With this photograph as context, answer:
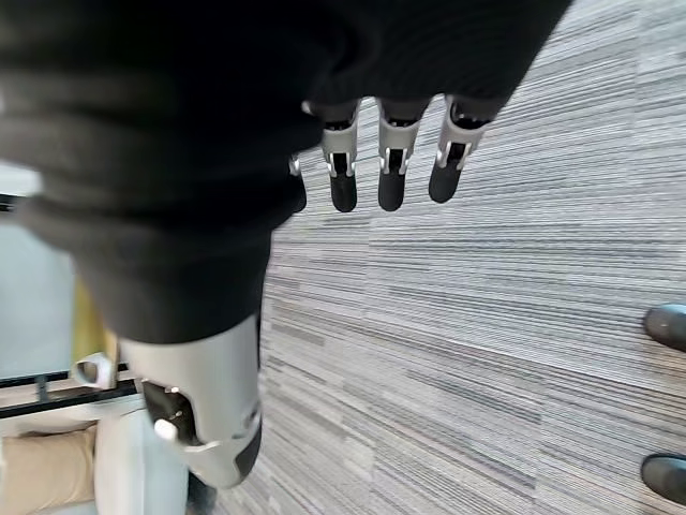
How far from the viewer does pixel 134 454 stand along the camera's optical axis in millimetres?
1159

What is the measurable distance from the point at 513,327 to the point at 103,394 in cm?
103.8

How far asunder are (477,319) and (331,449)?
553 millimetres

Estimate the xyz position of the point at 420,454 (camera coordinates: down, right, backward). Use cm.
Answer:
(39.3, 20.3, -72.6)

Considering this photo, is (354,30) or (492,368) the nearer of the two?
(354,30)

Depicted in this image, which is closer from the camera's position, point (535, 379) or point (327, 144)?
point (327, 144)

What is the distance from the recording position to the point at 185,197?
4.8 cm

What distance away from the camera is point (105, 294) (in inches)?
2.02

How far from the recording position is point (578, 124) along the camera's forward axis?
537mm

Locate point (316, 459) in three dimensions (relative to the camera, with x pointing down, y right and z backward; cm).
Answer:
(53.5, -3.0, -95.9)

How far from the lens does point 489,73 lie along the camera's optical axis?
0.07m

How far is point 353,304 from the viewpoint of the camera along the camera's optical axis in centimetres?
88.8

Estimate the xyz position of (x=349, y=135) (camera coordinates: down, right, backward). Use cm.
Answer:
(-5.4, 0.9, -13.0)

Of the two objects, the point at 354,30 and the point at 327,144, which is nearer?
the point at 354,30

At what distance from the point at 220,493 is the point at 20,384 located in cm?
82.0

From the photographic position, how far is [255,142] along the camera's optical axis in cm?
5.1

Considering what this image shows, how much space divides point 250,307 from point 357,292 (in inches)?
32.51

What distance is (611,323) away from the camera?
503mm

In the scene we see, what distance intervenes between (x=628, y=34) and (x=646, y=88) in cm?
9.1

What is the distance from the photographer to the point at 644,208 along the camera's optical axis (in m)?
0.48

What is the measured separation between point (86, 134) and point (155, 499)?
1521 mm

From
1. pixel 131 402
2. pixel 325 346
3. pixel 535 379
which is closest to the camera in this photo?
pixel 535 379

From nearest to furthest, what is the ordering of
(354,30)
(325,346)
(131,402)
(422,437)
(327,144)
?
(354,30) < (327,144) < (422,437) < (325,346) < (131,402)
